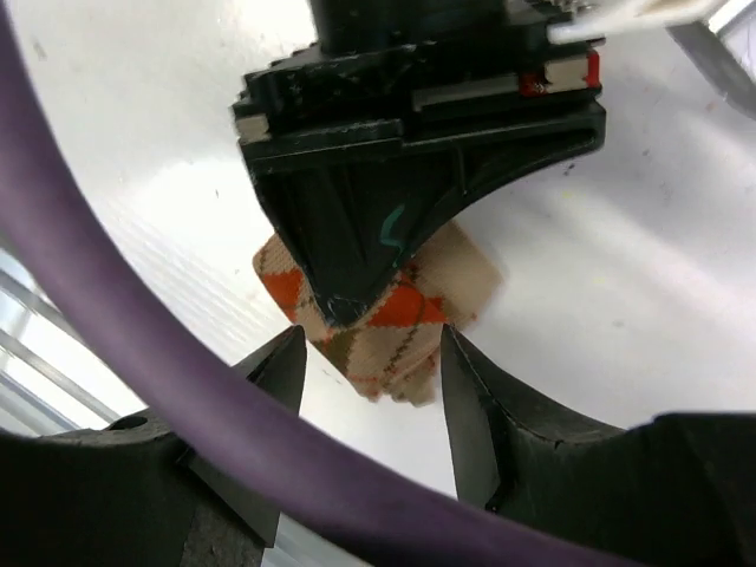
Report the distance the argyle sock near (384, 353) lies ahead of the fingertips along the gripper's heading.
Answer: 1.5 centimeters in the pointing direction.
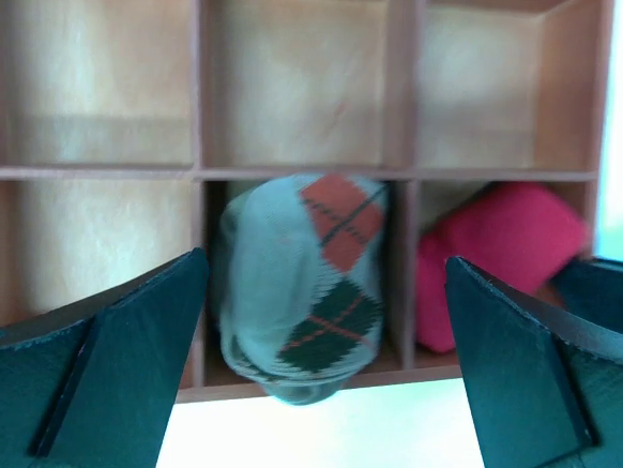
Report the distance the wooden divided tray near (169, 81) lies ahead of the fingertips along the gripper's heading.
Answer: 8.2 centimeters in the pointing direction.
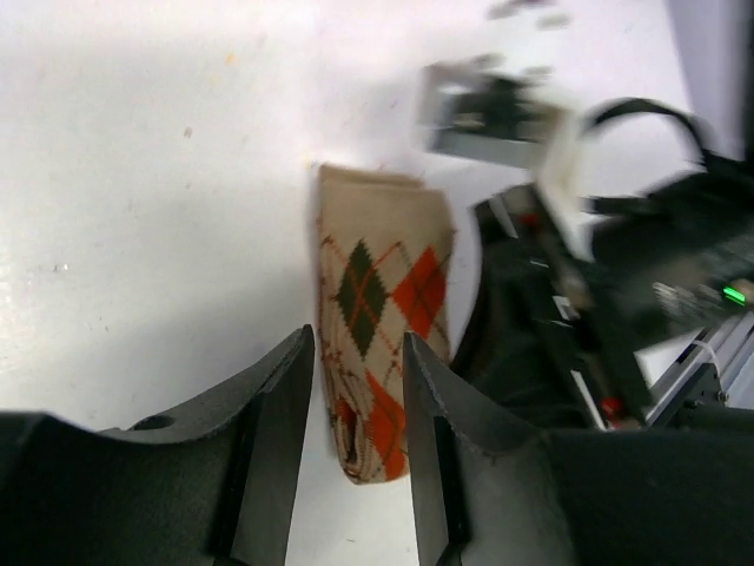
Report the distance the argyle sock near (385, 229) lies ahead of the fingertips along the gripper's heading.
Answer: 9.3 centimeters in the pointing direction.
